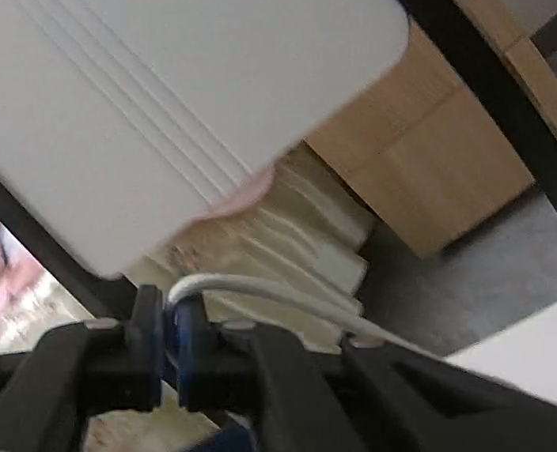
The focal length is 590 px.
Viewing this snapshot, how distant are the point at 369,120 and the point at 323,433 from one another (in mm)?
935

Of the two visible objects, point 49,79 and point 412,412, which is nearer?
point 412,412

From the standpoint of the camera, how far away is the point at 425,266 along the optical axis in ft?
3.839

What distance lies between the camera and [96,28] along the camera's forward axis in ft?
1.018

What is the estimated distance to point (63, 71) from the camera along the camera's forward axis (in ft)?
1.090

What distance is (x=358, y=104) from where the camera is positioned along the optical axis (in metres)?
0.955

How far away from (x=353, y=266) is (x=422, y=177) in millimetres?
202

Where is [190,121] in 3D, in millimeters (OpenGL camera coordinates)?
(-50, 60, -330)

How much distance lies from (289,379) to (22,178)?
0.365 metres

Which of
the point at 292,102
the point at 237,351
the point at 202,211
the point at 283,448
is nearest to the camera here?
the point at 283,448

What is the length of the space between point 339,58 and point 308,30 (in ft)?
0.071

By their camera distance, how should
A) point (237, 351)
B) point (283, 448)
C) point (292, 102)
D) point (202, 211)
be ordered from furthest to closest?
point (202, 211), point (292, 102), point (237, 351), point (283, 448)

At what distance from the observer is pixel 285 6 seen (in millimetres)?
279

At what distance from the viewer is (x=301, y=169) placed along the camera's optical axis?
118.1 cm

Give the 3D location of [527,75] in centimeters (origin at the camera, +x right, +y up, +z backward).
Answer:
(41.8, 23.1, -89.1)

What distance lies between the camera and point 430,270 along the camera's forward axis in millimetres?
1155

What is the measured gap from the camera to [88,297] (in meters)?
0.434

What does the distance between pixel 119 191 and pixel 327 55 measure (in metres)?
0.165

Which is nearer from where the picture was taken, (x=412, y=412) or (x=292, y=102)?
(x=412, y=412)

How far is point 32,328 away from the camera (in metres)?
0.643

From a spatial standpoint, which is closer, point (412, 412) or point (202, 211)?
point (412, 412)

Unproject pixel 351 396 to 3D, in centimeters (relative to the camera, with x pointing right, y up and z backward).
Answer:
(1.1, -2.5, -8.5)

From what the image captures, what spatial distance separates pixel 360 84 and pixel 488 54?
0.225 ft
